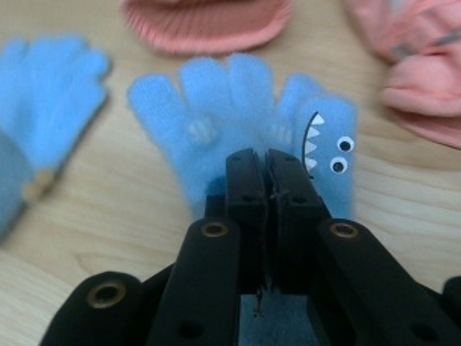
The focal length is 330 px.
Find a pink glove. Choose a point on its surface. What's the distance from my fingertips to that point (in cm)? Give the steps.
Where the fingertips would meet: pixel (253, 182), depth ≈ 11.2 cm
Pink glove: pixel (193, 17), depth ≈ 19.2 cm
Forward = object depth - fingertip depth = 19.2 - 11.2 = 8.0 cm
Right of the fingertips ≈ -2.8 cm
Down from the fingertips ≈ -9.2 cm
Total distance = √(forward² + right² + down²) = √(8.0² + (-2.8)² + (-9.2)²) = 12.5 cm
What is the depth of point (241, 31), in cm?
19.8
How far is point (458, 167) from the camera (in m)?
0.172
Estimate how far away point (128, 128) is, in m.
0.192
